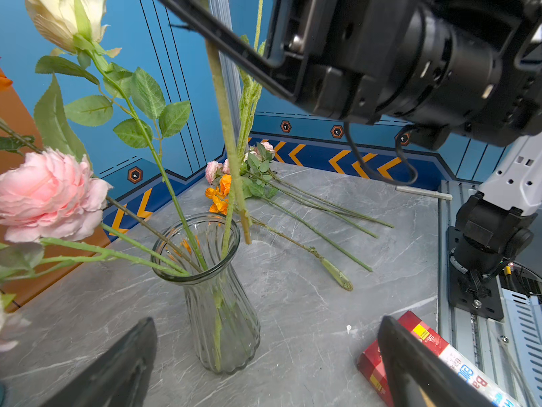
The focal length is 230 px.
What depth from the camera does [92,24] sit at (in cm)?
24.8

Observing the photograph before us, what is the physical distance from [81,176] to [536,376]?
0.58 m

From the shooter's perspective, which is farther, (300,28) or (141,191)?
(141,191)

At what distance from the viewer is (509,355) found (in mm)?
337

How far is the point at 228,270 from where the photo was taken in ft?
0.88

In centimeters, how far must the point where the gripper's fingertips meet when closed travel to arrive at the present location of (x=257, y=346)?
31.0

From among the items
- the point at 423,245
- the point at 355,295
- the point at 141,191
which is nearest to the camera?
the point at 355,295

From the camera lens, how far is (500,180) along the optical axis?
0.34 m

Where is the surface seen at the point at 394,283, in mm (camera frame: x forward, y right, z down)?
(436, 233, 140)

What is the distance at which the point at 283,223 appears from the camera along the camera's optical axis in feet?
1.95

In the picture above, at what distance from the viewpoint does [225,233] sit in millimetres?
265

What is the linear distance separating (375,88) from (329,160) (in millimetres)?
763

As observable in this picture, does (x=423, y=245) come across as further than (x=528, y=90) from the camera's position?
Yes

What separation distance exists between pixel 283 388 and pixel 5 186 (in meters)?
0.37

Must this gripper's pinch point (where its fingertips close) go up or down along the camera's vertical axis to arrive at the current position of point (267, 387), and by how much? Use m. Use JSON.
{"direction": "down", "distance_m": 0.196}

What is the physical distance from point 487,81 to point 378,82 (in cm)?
10.8

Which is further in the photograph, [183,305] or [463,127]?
[183,305]

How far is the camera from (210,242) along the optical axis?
0.30m

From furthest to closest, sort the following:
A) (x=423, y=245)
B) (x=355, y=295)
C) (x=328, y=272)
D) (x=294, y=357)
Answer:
(x=423, y=245) → (x=328, y=272) → (x=355, y=295) → (x=294, y=357)

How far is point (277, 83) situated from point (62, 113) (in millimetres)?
252

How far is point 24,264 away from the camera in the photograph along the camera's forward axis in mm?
124

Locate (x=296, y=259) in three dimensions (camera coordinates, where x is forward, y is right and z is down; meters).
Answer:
(0.499, 0.054, 0.114)

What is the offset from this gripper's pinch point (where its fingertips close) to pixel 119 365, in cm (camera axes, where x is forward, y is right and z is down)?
(-2.5, -4.4, -0.2)

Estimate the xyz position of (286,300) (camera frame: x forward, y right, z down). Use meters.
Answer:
(0.429, 0.029, 0.169)

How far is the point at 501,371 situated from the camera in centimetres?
32.4

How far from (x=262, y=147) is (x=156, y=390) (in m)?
0.67

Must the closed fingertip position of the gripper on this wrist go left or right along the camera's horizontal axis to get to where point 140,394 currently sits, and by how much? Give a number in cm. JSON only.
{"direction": "left", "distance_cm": 4.5}
